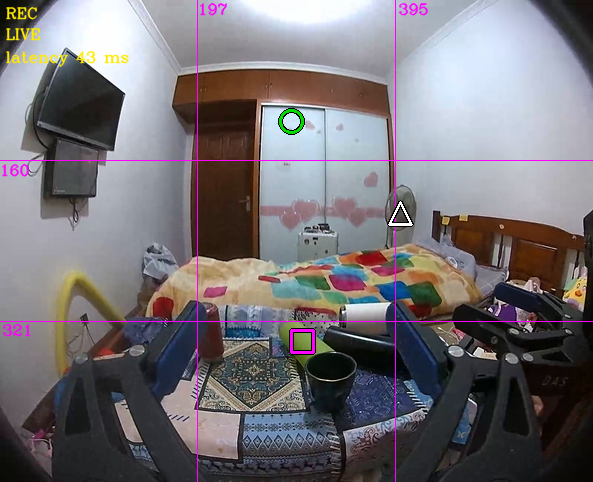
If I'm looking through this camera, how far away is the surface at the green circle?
2.21 metres
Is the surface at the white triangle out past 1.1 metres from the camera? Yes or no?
yes
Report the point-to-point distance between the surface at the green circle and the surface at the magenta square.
2.32 metres
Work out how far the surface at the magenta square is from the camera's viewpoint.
0.41 metres
